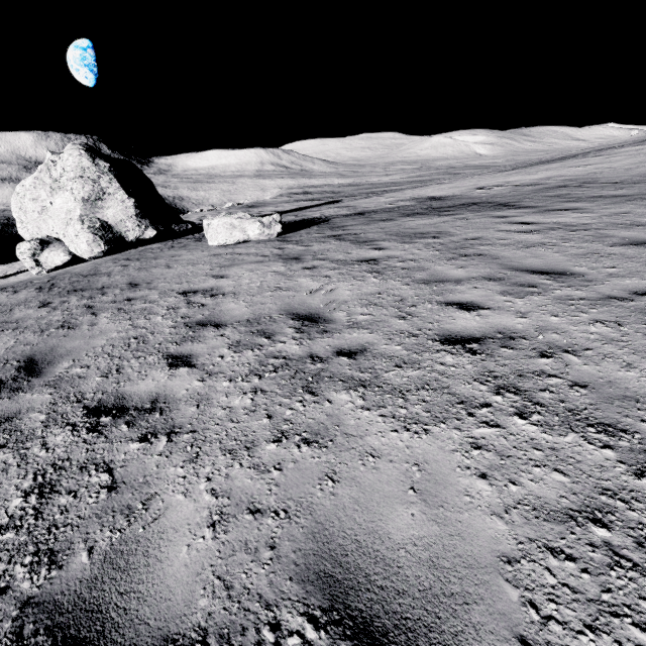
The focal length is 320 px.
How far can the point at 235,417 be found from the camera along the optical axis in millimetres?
3170

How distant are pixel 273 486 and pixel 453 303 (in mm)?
3715

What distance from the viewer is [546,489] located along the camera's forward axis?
2.13m

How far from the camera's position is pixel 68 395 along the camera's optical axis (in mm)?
3959

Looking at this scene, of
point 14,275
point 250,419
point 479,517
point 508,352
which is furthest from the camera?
point 14,275

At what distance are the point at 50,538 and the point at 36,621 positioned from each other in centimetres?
56

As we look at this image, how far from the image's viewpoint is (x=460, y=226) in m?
9.57

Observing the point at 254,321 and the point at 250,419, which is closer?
the point at 250,419

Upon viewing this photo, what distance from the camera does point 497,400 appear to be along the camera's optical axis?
292 centimetres

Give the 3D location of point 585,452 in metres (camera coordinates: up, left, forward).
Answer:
(-0.94, -1.90, 2.33)

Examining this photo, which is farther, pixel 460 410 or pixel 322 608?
pixel 460 410

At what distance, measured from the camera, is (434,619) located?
5.28ft

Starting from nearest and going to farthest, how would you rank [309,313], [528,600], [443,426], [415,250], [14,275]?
1. [528,600]
2. [443,426]
3. [309,313]
4. [415,250]
5. [14,275]

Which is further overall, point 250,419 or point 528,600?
point 250,419

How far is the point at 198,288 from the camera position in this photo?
7.46 m

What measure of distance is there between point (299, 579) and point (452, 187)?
22.0 m

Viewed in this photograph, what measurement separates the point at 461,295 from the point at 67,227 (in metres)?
18.8

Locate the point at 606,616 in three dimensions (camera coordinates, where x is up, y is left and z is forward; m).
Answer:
(-1.40, -1.35, 1.54)

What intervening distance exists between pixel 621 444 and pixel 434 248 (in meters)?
6.01

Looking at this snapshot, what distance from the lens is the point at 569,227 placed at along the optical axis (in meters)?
7.82

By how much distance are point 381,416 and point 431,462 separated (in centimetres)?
61

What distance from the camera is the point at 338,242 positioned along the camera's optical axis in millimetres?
9969

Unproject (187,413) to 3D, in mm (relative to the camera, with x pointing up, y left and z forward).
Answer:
(-931, 1399, 3328)
